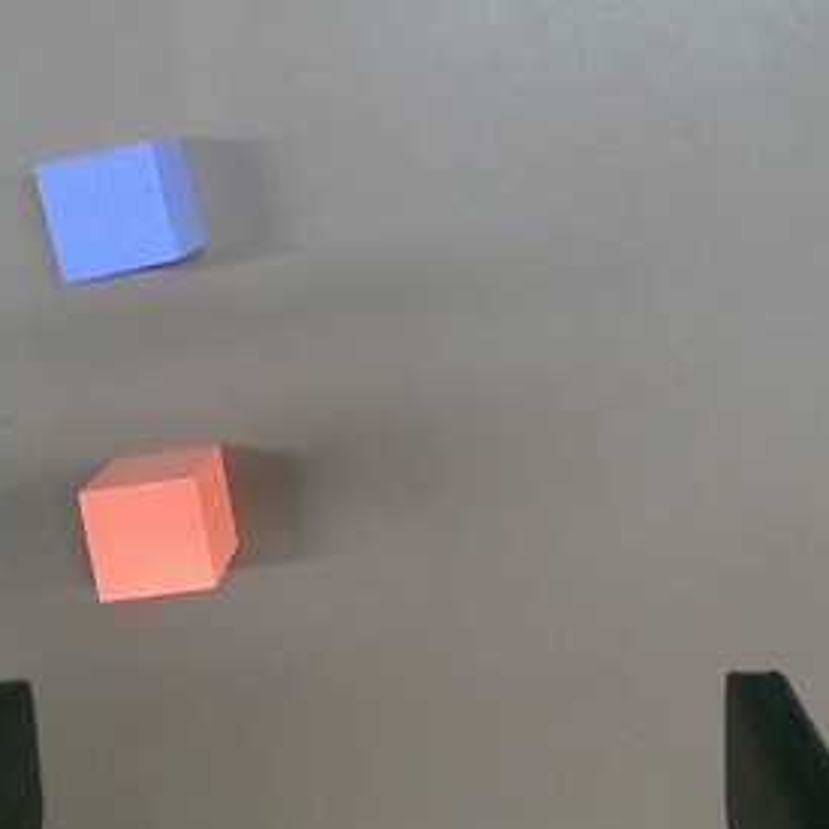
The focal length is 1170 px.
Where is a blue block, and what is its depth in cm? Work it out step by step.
Position in the image: (122, 206)
Edge pixels: (49, 226), (194, 194)
Apparent size = √((194 − 49)² + (226 − 194)²) = 148 px
Physical size ≈ 7.2 cm
Distance = focal length × physical size / apparent size = 1170 × 7.2 / 148 = 56.9 cm
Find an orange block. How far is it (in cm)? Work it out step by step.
Position in the image: (161, 529)
Edge pixels: (88, 536), (231, 512)
Apparent size = √((231 − 88)² + (536 − 512)²) = 145 px
Physical size ≈ 7.5 cm
Distance = focal length × physical size / apparent size = 1170 × 7.5 / 145 = 60.5 cm
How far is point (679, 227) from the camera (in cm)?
63.3
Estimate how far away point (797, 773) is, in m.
0.12
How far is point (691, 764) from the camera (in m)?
0.69
